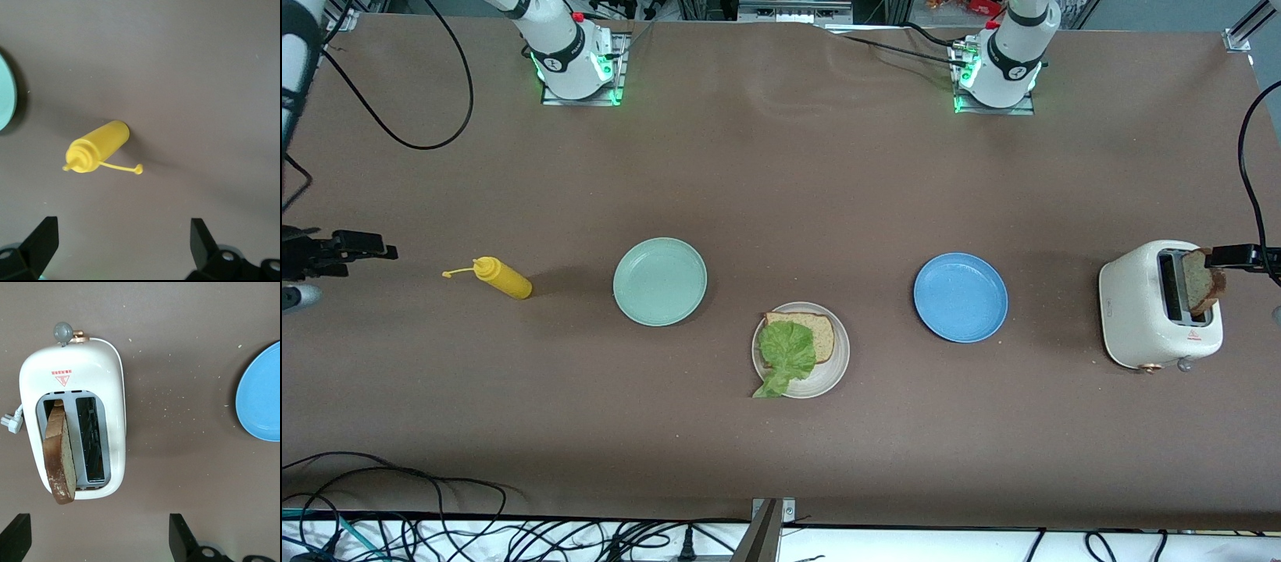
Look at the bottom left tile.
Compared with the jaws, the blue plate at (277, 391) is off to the right.
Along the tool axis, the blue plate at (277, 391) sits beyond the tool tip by 28.9 cm.
